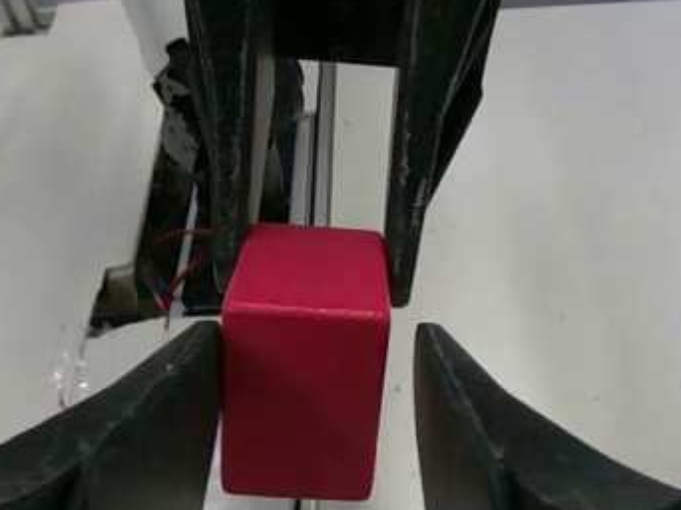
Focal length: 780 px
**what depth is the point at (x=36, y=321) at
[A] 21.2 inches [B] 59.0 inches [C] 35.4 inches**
A

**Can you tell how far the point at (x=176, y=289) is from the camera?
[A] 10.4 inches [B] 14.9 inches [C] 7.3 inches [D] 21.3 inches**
D

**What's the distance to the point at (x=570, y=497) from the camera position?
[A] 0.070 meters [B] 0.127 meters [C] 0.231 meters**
A

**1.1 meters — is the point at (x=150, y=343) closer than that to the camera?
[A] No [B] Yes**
B

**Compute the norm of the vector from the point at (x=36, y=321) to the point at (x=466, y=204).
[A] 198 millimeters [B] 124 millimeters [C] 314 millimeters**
C

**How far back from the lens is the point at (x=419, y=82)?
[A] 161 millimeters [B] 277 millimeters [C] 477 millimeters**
A

